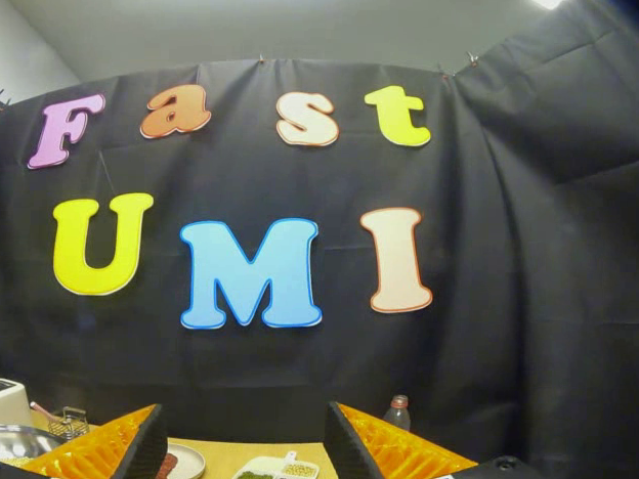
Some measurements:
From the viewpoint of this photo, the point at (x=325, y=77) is 43.2 inches away.
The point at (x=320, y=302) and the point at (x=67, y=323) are 28.1 inches apart.
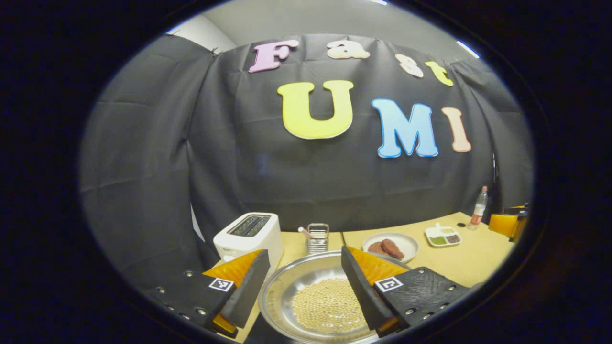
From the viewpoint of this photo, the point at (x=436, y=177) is 23.5 inches away.
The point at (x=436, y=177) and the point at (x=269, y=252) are 34.0 inches apart.
